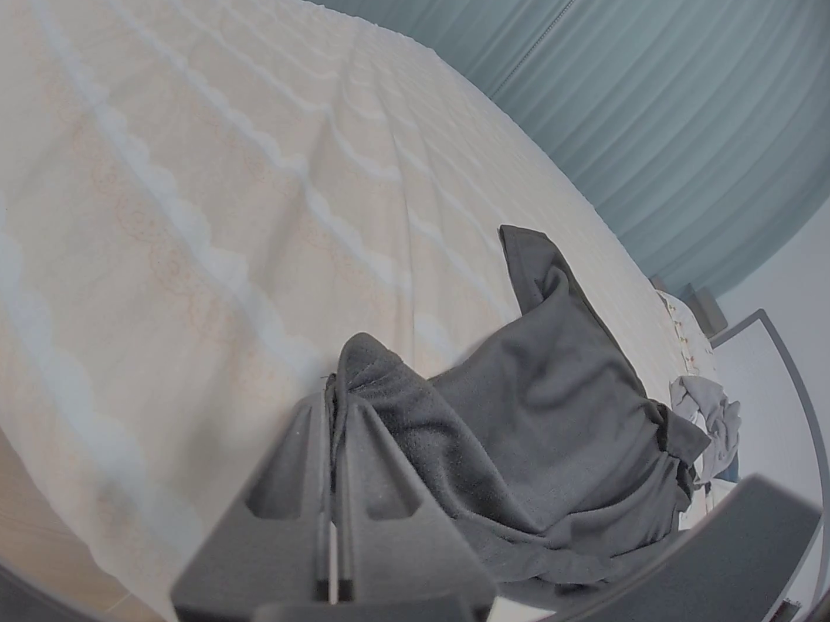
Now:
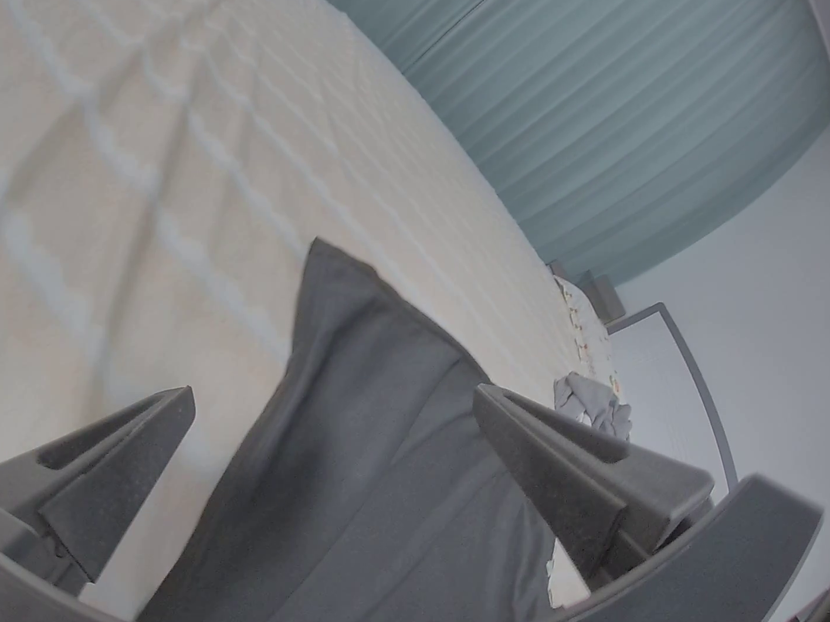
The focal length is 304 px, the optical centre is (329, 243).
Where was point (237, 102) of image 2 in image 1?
[410, 127]
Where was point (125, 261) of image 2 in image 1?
[398, 233]
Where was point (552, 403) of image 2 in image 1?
[670, 403]
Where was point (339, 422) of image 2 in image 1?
[547, 364]
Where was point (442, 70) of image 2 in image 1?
[526, 91]
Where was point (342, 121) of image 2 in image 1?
[474, 143]
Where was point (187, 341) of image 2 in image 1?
[449, 293]
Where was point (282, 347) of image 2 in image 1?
[500, 306]
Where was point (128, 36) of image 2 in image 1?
[321, 73]
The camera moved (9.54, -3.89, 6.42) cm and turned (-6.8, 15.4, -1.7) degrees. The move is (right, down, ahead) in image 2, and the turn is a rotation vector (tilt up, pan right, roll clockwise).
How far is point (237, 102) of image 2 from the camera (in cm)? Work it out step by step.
Same point in image 1: (410, 127)
Lens distortion: too large to triangulate
Depth ≈ 26.3 cm
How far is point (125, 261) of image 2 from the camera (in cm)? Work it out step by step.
Same point in image 1: (398, 233)
Lens distortion: too large to triangulate
Depth ≈ 13.6 cm
